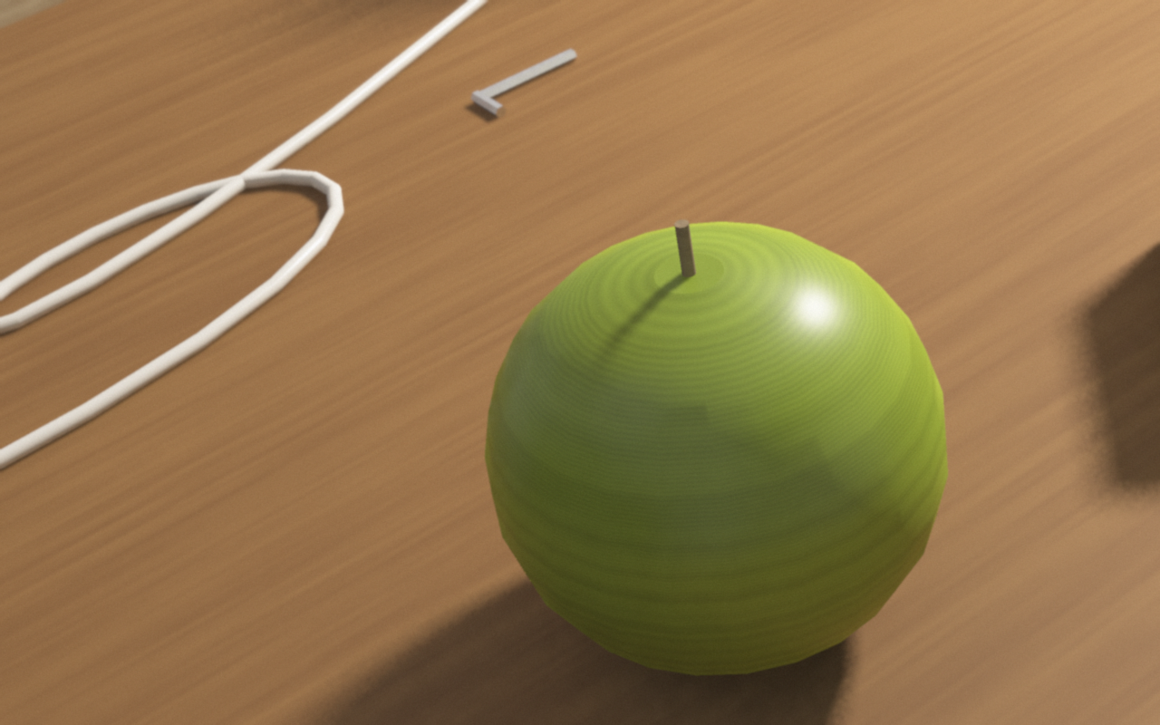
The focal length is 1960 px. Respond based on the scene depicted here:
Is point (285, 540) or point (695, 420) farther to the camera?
point (285, 540)

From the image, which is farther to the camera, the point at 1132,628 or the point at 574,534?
the point at 1132,628

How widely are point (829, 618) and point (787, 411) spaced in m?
0.040

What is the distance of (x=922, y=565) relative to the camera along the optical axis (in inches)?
15.09

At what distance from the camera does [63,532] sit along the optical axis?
0.434m

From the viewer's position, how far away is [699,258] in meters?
0.341

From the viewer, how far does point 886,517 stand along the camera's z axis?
33.0 centimetres

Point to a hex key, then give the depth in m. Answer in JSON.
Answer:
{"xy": [519, 81], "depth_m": 0.565}

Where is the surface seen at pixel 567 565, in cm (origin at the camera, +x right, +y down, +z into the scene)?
(-0.2, 3.5, 33.5)

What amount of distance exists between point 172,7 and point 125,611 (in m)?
0.295

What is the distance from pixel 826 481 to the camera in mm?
322

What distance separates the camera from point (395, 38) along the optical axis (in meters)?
0.604

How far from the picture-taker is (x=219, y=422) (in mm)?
458

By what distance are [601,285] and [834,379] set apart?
45mm

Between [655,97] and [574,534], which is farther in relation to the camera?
[655,97]

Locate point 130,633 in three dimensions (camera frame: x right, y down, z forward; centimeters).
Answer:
(-9.2, 5.6, 40.3)

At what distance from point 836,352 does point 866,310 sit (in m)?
0.014

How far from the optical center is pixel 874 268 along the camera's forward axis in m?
0.466
